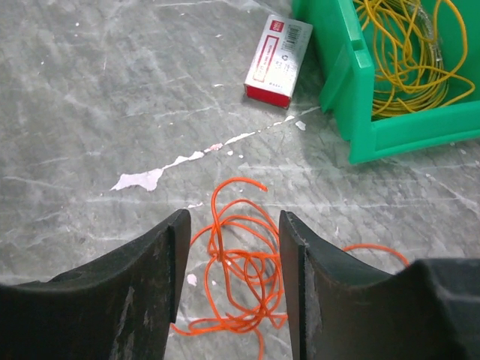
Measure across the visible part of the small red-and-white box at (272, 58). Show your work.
Physical size ≈ 3.6 cm
Opposite edges: (256, 53), (299, 67)
Size in pixels = sqrt((299 - 256)^2 + (67 - 53)^2) = 45 px
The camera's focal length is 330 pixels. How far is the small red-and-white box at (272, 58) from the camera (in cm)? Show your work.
Distance = focal length * physical size / size in pixels = 330 * 3.6 / 45 = 26.4 cm
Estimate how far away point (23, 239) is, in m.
0.231
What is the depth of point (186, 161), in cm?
24.9
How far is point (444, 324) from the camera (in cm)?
3.2
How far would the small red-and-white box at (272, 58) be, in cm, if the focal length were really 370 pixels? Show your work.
Distance = focal length * physical size / size in pixels = 370 * 3.6 / 45 = 29.6 cm
